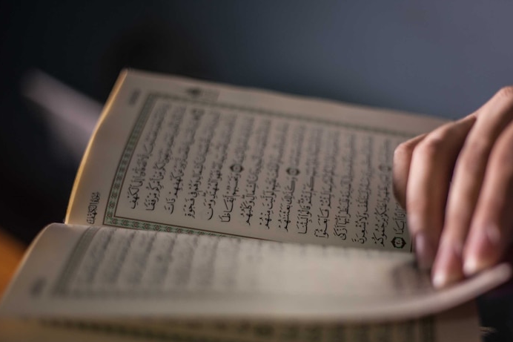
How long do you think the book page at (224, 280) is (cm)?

18.0 centimeters

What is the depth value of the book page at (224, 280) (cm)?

32.0 centimeters

